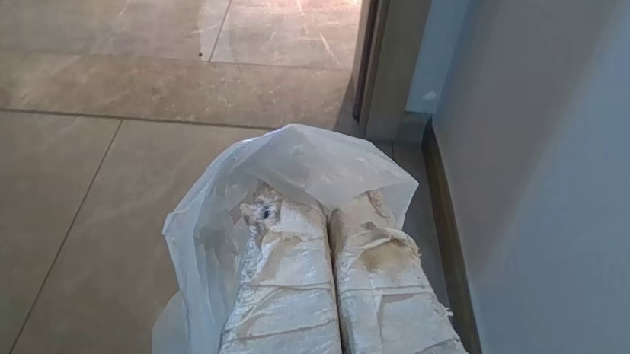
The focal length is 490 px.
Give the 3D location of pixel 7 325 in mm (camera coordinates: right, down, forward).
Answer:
(-503, 243, 759)

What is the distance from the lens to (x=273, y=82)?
1.259 m

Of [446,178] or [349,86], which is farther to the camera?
[349,86]

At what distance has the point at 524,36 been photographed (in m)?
0.688

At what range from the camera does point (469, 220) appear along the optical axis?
32.87 inches

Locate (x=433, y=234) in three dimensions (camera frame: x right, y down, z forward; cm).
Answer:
(22.2, 11.1, 95.9)

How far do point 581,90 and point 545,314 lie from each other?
25.5 cm

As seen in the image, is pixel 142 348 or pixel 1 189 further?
pixel 1 189

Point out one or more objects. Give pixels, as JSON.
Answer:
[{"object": "trash bag", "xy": [213, 225]}]

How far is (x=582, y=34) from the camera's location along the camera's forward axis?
553 mm

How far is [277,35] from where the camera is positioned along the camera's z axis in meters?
1.412

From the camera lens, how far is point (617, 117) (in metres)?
0.486

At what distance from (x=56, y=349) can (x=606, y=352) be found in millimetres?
736

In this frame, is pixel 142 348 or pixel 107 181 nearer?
pixel 142 348

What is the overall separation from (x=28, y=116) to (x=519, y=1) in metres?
1.048

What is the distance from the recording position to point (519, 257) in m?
0.659

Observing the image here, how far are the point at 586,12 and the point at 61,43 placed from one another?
1.283 meters

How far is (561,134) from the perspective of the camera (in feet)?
1.912
